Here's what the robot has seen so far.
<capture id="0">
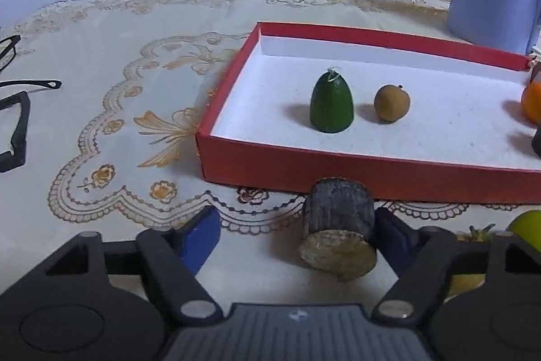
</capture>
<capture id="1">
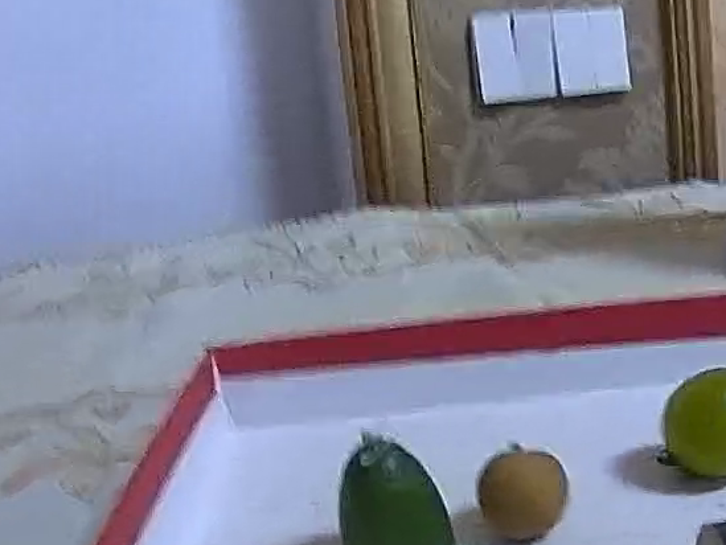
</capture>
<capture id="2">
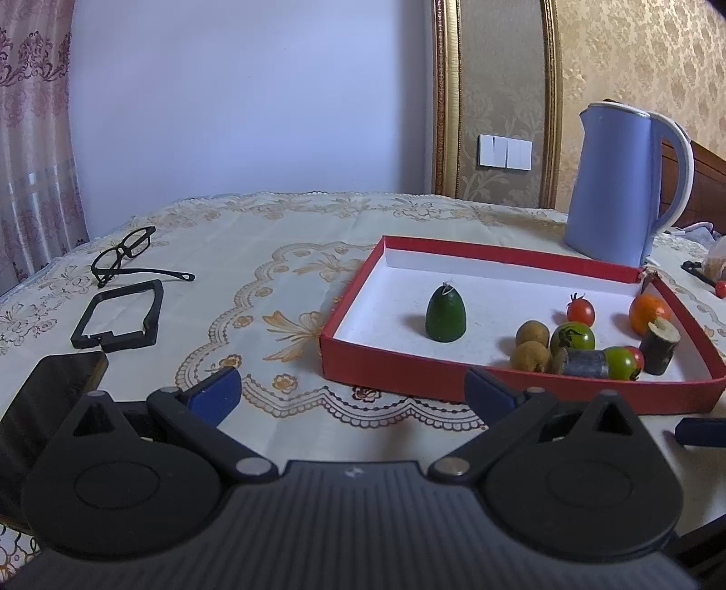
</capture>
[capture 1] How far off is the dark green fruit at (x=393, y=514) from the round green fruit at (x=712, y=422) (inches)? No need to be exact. I get 4 inches.
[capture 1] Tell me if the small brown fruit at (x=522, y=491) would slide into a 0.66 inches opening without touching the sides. no
